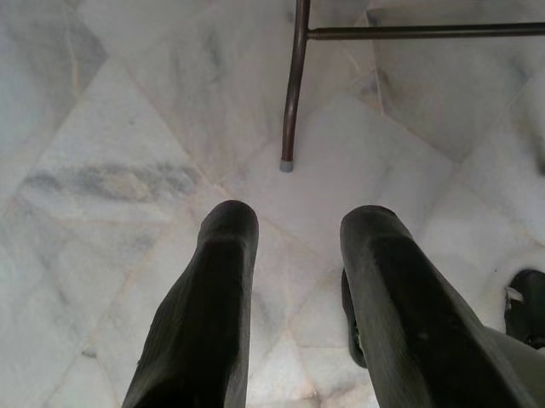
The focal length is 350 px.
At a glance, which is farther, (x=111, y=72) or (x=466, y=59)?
(x=111, y=72)

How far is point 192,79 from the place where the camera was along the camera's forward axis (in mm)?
682

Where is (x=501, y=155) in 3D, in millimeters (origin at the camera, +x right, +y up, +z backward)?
(403, 88, -607)

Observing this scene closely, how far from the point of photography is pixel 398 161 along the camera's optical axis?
2.051 ft

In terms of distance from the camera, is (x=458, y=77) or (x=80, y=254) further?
(x=80, y=254)

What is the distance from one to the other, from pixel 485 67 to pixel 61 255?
88.5 centimetres

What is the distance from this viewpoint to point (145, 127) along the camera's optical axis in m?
0.69

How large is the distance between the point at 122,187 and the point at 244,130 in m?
0.27

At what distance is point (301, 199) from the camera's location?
640 millimetres

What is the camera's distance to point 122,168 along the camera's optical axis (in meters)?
0.69

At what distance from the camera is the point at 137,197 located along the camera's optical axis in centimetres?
68.1

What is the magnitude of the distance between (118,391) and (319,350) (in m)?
0.40

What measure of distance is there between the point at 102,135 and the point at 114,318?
0.36m

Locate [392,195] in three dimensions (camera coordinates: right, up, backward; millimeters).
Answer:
(214, 17, -623)

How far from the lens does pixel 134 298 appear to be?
0.67 metres

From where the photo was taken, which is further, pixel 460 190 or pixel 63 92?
pixel 63 92

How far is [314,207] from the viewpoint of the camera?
63.6cm

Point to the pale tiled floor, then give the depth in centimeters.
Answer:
(119, 127), 69.5 centimeters
